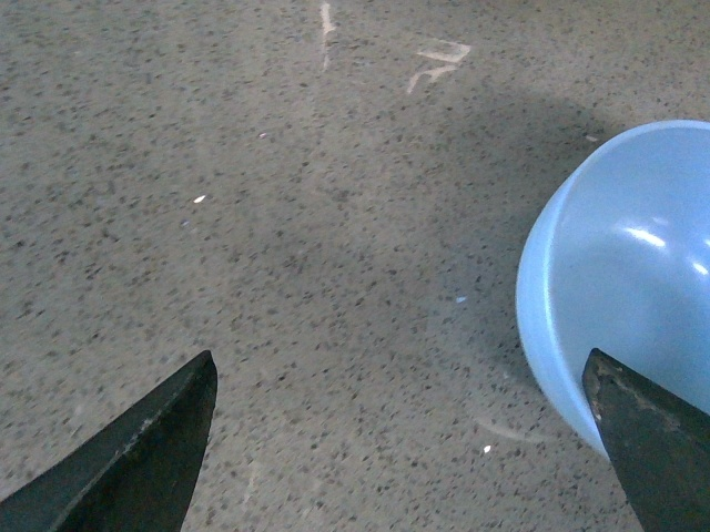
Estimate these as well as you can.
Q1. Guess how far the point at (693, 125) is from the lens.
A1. Roughly 163 mm

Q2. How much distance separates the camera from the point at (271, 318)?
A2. Roughly 172 mm

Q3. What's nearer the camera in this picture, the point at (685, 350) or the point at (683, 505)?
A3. The point at (683, 505)

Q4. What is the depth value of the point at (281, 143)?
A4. Roughly 188 mm

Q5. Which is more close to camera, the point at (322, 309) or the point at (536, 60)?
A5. The point at (322, 309)

